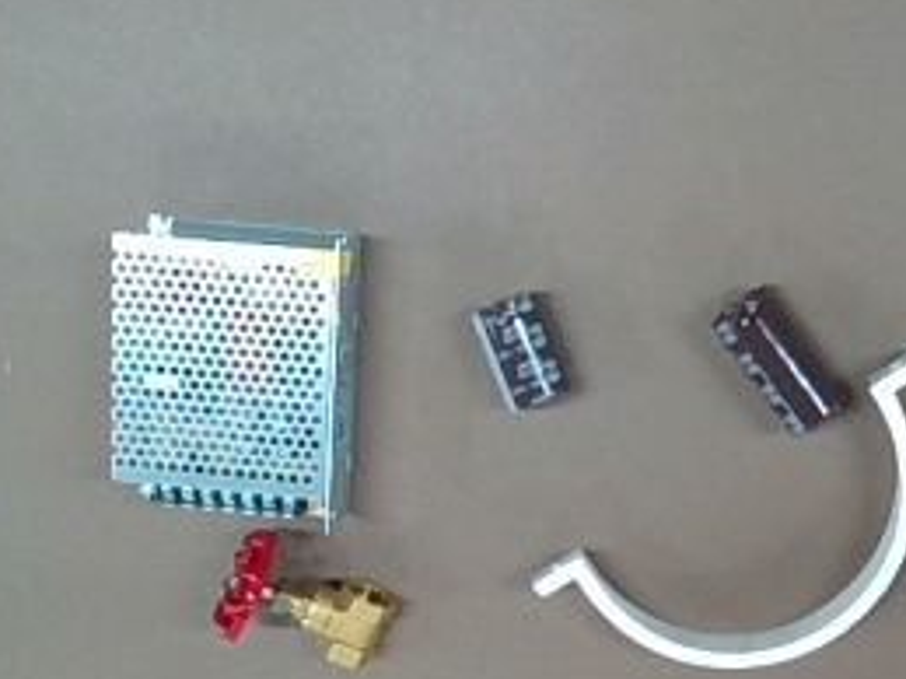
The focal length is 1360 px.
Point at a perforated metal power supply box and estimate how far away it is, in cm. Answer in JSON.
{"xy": [232, 316], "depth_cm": 57.9}
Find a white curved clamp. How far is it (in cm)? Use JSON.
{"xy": [823, 624], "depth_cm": 60.5}
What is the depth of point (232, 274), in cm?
57.4
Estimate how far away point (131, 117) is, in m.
0.600
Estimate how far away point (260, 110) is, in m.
0.596
